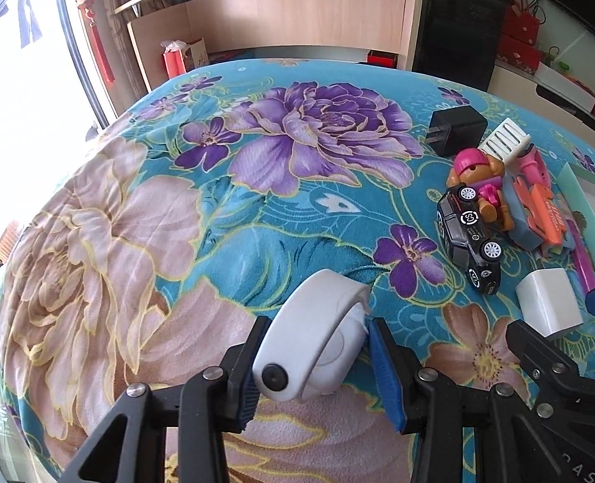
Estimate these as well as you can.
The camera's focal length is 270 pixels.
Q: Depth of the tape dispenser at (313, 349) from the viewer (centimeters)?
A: 7.6 cm, roughly.
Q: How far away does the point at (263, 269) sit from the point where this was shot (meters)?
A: About 0.151 m from the camera.
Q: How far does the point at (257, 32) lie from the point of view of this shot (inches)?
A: Depth: 43.9 in.
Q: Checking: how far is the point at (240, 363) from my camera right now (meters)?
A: Maybe 0.080 m.
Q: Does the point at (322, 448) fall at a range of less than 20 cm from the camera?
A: yep
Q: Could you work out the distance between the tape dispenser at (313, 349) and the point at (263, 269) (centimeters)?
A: roughly 8.0 cm
